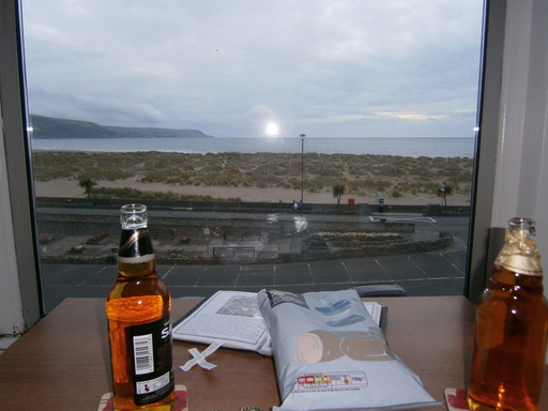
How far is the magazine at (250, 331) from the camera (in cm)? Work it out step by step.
Endpoints: (191, 311), (381, 326)
True span ≈ 32.1 cm
Apparent span = √((381 − 191)² + (326 − 311)²) = 191 px
Focal length ≈ 410 px
Depth = focal length × true span ÷ apparent span = 410 × 32.1 ÷ 191 = 68.9 cm
